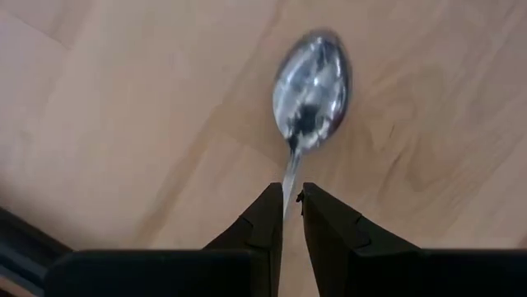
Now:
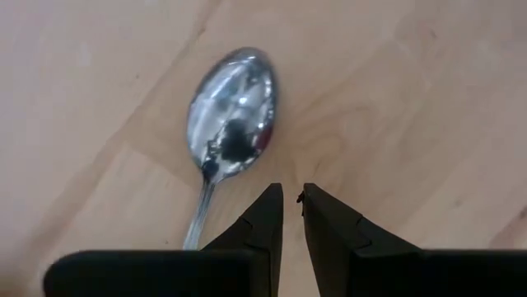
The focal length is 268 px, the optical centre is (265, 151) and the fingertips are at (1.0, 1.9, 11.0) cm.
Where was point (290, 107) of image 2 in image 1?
[362, 78]
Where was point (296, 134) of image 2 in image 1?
[370, 103]
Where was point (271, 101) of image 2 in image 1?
[343, 79]
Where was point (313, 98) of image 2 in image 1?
[384, 66]
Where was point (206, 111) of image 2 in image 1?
[284, 95]
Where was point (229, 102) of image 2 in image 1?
[303, 84]
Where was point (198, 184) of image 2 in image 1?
[284, 156]
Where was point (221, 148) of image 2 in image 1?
[300, 126]
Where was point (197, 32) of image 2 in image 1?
[272, 22]
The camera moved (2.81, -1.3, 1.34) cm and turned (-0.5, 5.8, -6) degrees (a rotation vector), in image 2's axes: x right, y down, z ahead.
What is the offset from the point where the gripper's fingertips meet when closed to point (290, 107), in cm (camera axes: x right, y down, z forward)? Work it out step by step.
Same point in image 1: (362, 78)
Lens distortion: small
Without the rotation = (362, 78) rotated by (0.5, -5.8, 6) degrees = (339, 87)
Disparity in x = 339 - 290 = 49 px
Pixels from centre = 339 - 265 = 74 px
Depth = (focal length * move right - pixels from centre * move ahead) / disparity = (268 * 2.81 - 74 * 1.34) / 49 = (753.08 - 99.16) / 49 = 653.92 / 49 = 13.3 cm
Right of the camera = (x - centre x) * depth / focal length = (290 - 265) * 13.3 / 268 = 1.2 cm
Down from the camera = (y - centre y) * depth / focal length = (107 - 151) * 13.3 / 268 = -2.2 cm
From the fingertips = (right, down, depth) - fingertips = (1.2, -2.2, 13.3) - (1.0, 1.9, 11.0) = (0.2, -4.1, 2.3) cm
Is that point where the fingertips would close? no
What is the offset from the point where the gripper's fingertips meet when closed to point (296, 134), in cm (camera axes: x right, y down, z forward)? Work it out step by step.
Same point in image 1: (370, 103)
Lens distortion: small
Without the rotation = (370, 103) rotated by (0.5, -5.8, 6) degrees = (344, 112)
Disparity in x = 344 - 296 = 48 px
Pixels from centre = 344 - 265 = 79 px
Depth = (focal length * move right - pixels from centre * move ahead) / disparity = (268 * 2.81 - 79 * 1.34) / 48 = (753.08 - 105.86) / 48 = 647.22 / 48 = 13.5 cm
Right of the camera = (x - centre x) * depth / focal length = (296 - 265) * 13.5 / 268 = 1.6 cm
Down from the camera = (y - centre y) * depth / focal length = (134 - 151) * 13.5 / 268 = -0.9 cm
From the fingertips = (right, down, depth) - fingertips = (1.6, -0.9, 13.5) - (1.0, 1.9, 11.0) = (0.6, -2.8, 2.5) cm
Is that point where the fingertips would close? no
